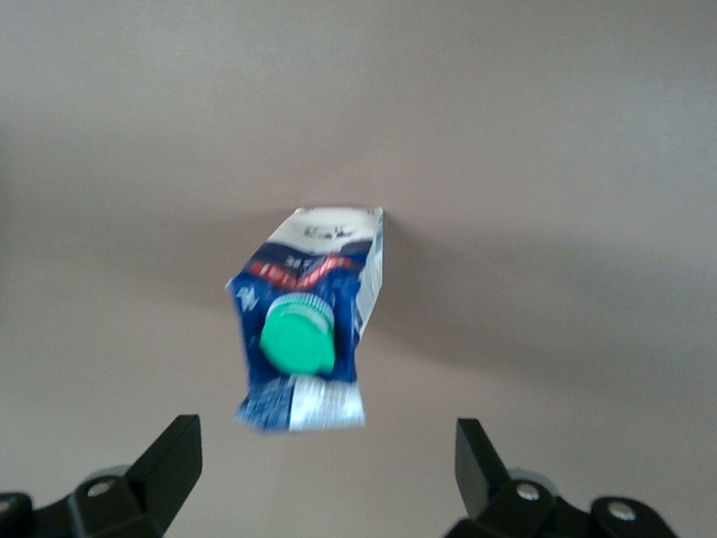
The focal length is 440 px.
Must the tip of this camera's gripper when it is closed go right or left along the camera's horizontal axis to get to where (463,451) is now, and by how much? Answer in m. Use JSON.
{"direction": "right", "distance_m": 0.043}

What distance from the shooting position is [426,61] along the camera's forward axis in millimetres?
327

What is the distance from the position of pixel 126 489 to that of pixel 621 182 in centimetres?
37.5

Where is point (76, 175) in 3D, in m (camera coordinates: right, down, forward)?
(-0.251, -0.084, 0.379)

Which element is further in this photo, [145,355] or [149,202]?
[145,355]

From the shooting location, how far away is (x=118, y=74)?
349 mm

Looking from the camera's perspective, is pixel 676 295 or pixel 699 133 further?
pixel 676 295

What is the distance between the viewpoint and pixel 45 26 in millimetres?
342

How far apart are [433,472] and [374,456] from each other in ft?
0.204

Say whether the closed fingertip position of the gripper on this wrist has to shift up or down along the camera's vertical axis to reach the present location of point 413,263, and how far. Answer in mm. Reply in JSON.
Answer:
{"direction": "up", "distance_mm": 66}

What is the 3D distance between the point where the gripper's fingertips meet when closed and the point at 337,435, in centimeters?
29.8

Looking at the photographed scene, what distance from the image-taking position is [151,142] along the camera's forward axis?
364 mm

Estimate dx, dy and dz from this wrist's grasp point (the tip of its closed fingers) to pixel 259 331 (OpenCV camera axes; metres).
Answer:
(-0.036, -0.032, 0.033)

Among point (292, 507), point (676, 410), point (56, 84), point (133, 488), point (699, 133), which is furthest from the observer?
point (292, 507)

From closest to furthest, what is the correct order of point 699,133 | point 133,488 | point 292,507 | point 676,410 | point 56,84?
point 133,488 < point 699,133 < point 56,84 < point 676,410 < point 292,507

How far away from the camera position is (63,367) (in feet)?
1.456

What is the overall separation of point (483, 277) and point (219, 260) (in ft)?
0.773

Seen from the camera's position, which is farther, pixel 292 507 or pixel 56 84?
pixel 292 507

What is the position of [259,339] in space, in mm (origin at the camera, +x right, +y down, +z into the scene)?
(-46, 31, 196)

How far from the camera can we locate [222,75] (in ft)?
1.124

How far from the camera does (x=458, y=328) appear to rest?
0.392m

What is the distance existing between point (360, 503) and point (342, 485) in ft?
0.099

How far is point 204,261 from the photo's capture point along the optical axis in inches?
15.50

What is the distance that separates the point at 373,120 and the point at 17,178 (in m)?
0.322

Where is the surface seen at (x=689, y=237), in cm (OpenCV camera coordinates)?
(26.8, -2.7, 35.0)

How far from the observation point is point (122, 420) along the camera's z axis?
1.507ft

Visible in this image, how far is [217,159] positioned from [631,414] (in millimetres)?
441
